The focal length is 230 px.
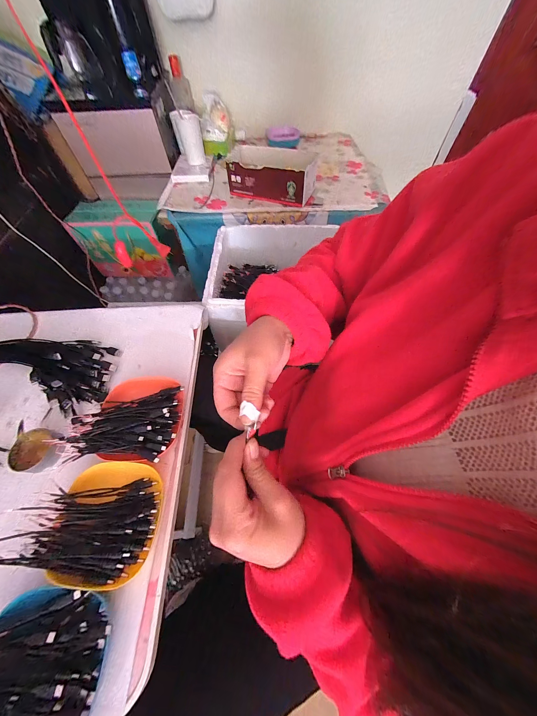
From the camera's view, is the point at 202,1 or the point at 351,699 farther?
the point at 202,1

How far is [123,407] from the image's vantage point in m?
0.384

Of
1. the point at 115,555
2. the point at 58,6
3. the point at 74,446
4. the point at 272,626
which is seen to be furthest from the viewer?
the point at 58,6

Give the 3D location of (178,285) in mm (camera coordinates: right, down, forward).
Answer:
(-387, -310, 986)

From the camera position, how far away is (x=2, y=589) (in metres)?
0.280

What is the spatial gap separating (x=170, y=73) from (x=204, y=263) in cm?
62.5

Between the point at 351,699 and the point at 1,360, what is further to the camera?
the point at 1,360

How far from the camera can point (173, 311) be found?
1.712ft

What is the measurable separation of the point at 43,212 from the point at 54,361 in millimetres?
662

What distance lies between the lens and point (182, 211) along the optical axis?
2.281 feet

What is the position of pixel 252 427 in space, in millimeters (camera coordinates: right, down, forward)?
(-15, 65, 216)

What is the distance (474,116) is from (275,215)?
3.827 feet

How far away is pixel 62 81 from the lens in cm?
72.4

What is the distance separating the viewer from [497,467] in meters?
0.157

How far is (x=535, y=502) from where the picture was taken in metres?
0.137

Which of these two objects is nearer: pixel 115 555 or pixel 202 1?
pixel 115 555

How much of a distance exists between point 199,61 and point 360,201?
0.835 m

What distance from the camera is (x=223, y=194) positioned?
29.11 inches

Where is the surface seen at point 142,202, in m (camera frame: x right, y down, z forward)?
(-0.475, -0.590, 0.871)

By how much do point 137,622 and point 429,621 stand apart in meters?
0.328

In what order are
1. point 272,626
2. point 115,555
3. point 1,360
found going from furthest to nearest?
point 1,360 → point 115,555 → point 272,626

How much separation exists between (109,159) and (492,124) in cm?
173.6

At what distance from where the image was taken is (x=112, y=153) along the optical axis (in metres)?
0.773
